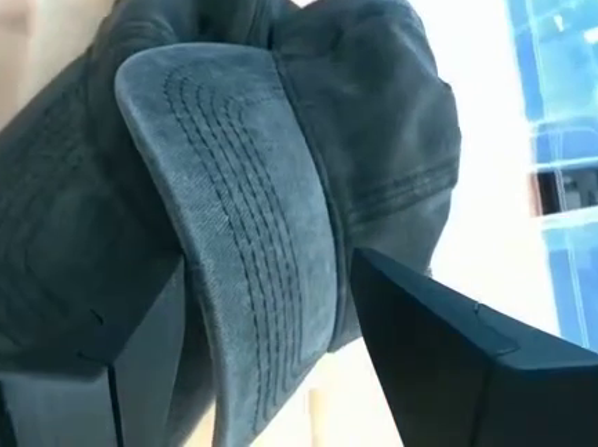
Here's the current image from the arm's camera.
- If this image were projected onto a see-through screen, is the brim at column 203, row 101 on the right or left for viewers on the projector's side?
= left
- Which side of centre, right or left, is the only one the brim is present in?
= left
